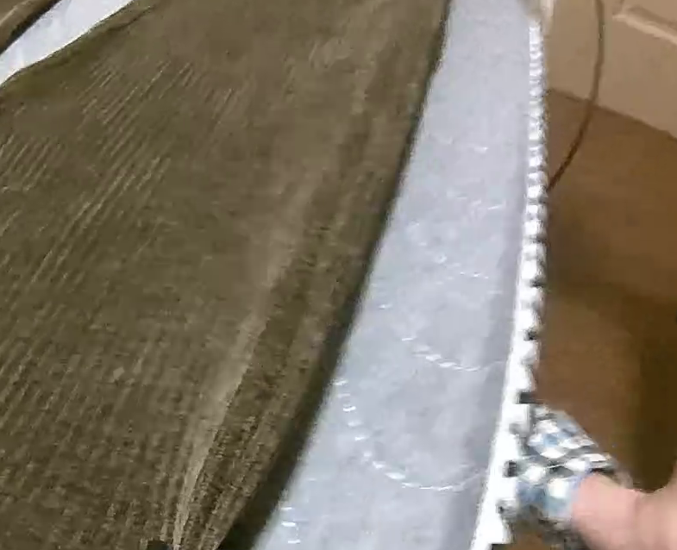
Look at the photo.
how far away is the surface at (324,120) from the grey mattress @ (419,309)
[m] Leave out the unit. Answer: 0.132
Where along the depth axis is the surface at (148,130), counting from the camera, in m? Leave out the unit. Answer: 0.323
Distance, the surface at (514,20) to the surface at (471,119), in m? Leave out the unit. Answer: 0.222
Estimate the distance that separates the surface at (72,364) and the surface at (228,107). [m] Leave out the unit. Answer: 0.189
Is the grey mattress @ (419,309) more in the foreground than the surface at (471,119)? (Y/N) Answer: Y.
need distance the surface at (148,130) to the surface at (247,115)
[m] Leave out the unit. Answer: 0.053
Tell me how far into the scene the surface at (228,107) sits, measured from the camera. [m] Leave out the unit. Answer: 0.344
